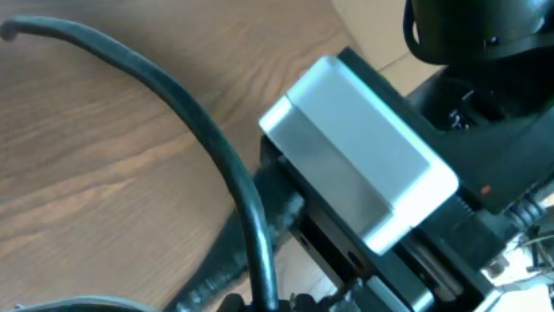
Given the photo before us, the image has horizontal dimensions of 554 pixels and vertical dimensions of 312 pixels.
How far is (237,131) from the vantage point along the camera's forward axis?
0.58 m

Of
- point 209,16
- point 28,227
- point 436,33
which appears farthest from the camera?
point 209,16

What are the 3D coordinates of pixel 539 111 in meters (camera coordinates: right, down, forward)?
(0.089, -0.015, 0.150)

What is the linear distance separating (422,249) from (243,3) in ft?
2.05

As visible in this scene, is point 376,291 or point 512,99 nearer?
point 376,291

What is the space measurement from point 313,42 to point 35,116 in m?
0.53

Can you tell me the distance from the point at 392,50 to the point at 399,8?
0.08 m

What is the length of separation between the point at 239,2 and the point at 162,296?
1.555 feet

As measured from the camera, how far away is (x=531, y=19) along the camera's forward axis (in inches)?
5.85

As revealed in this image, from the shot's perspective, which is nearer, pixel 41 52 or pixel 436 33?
pixel 436 33

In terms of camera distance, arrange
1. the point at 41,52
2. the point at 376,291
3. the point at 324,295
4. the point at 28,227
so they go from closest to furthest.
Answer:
the point at 376,291 < the point at 28,227 < the point at 41,52 < the point at 324,295

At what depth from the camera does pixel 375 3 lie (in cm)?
89.2

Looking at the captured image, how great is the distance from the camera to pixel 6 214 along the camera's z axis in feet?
1.14

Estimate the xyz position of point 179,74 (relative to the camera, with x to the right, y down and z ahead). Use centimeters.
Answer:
(-12.0, -10.0, 54.3)

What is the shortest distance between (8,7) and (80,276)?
267mm

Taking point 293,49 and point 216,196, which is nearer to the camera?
point 216,196

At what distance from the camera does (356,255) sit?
0.498 ft

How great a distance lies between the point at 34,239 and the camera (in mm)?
354

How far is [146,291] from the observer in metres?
0.40

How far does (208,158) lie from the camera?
52.1 cm

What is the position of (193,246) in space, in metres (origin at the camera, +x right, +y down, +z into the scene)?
(-0.088, 0.095, 0.458)

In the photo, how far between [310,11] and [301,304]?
0.82 meters

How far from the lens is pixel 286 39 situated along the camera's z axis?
29.51 inches
